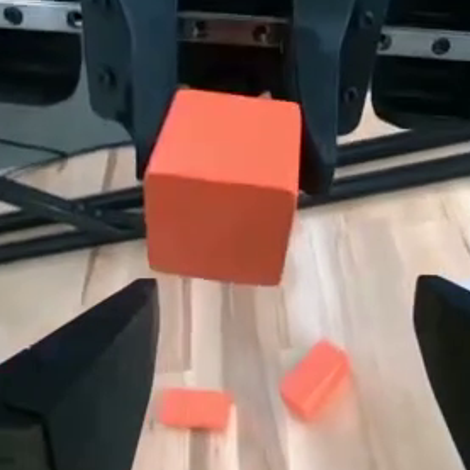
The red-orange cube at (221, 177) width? ~3.0 centimetres
